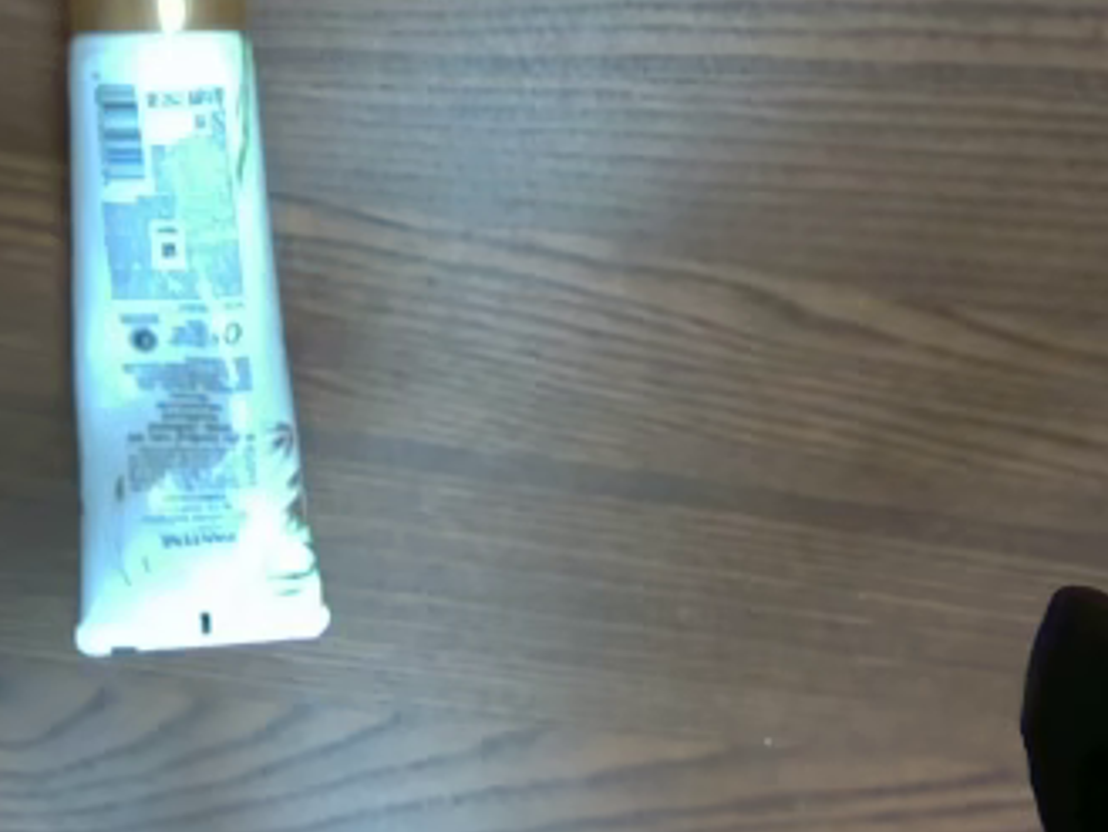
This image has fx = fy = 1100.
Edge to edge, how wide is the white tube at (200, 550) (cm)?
around 6 centimetres
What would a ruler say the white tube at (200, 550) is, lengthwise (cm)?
around 19 centimetres
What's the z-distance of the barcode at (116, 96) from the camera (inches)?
around 11 inches
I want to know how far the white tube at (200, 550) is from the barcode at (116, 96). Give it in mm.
around 135 millimetres
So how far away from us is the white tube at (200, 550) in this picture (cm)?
around 32 centimetres
